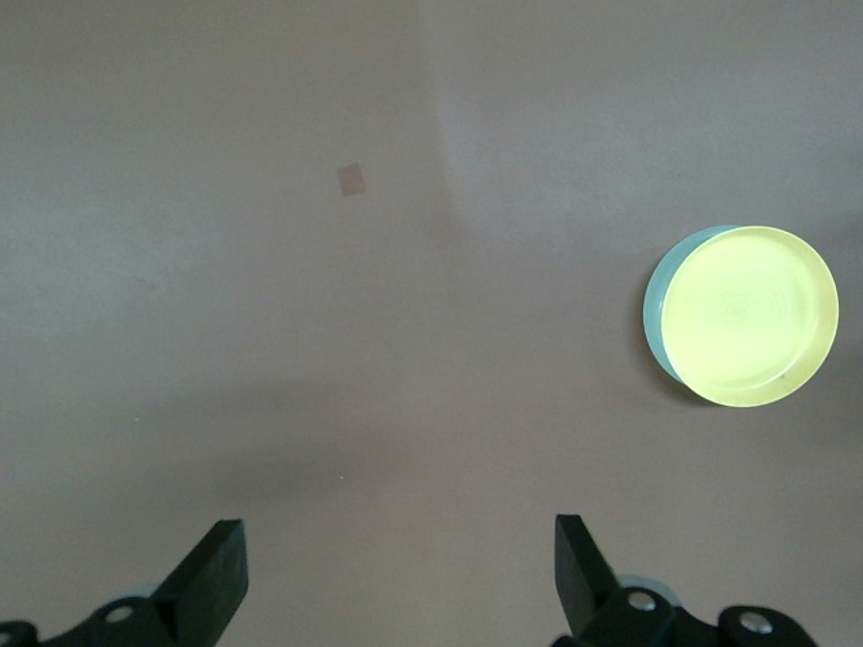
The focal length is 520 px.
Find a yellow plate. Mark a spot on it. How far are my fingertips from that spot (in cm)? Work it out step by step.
Where the fingertips would meet: at (402, 526), depth ~ 16.4 cm
Yellow plate: at (750, 309), depth ~ 54.8 cm
Forward = object depth - fingertip depth = 54.8 - 16.4 = 38.4 cm
Right of the fingertips ~ 34.3 cm
Down from the fingertips ~ -8.3 cm
Straight-line distance = sqrt(forward**2 + right**2 + down**2) = sqrt(38.4**2 + 34.3**2 + (-8.3)**2) = 52.2 cm
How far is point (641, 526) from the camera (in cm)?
58.5
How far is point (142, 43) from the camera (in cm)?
51.5
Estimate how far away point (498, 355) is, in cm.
55.9
